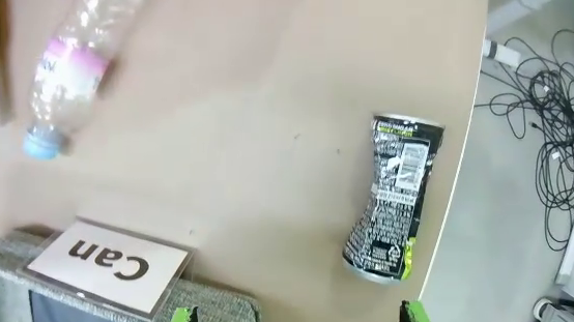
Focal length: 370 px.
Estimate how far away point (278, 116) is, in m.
0.275
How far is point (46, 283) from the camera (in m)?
0.224
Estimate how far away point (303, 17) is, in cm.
26.1
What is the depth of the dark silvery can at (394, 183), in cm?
24.2
